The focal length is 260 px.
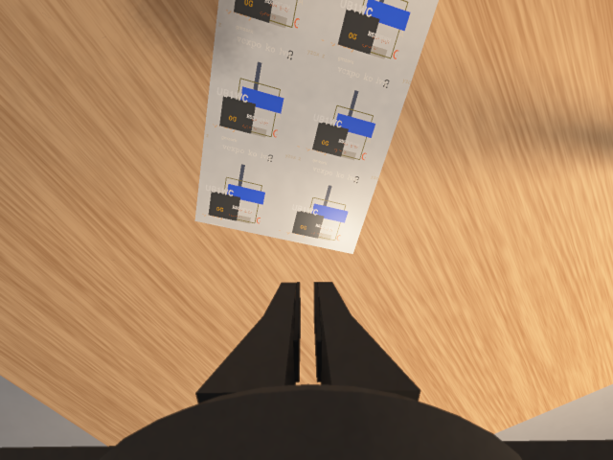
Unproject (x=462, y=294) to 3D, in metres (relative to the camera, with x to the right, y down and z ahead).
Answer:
(0.231, 0.096, 0.389)

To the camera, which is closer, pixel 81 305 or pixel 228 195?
pixel 228 195

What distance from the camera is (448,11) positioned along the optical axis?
26.6 centimetres

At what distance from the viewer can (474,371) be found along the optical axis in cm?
44.6

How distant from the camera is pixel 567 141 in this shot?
0.317m

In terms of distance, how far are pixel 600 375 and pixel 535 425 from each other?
1826 mm

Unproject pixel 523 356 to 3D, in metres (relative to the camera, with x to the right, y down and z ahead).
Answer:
(0.363, 0.212, 0.439)

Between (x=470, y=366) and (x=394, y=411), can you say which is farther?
(x=470, y=366)

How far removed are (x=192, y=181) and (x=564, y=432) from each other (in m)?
2.682

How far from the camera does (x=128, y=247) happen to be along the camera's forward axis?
339 millimetres

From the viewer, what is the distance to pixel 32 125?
0.285 metres

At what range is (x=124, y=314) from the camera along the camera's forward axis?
37.5 cm

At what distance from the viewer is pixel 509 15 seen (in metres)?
0.270

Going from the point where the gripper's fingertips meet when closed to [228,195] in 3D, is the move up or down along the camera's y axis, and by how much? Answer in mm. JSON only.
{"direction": "up", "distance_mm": 69}

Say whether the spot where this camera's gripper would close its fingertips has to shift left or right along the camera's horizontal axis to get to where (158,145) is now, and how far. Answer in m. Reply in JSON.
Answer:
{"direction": "left", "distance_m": 0.168}

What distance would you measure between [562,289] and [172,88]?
590 mm

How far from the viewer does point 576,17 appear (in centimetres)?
27.3

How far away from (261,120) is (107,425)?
567 mm

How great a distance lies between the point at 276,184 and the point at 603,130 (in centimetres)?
39.8

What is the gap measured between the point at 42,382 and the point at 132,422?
152mm

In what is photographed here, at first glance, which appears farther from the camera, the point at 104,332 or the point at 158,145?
the point at 104,332

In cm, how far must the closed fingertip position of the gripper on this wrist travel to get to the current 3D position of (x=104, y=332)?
42.9

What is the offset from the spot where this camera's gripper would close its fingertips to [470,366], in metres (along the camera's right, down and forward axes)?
(0.276, 0.204, 0.344)

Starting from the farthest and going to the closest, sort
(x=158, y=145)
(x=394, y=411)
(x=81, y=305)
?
(x=81, y=305), (x=158, y=145), (x=394, y=411)

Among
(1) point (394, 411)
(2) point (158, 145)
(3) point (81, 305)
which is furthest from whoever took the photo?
(3) point (81, 305)

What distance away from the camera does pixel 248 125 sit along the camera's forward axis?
0.294m

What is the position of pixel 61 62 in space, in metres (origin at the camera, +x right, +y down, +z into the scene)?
(-0.248, -0.170, 0.266)
